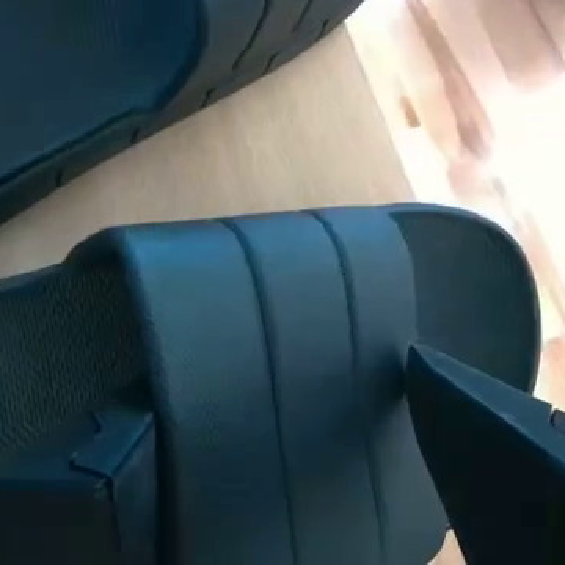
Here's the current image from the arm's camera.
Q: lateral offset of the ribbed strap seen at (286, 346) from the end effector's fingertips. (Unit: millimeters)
7 millimetres left.

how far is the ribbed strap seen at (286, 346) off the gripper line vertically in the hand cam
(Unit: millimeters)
10 millimetres up.

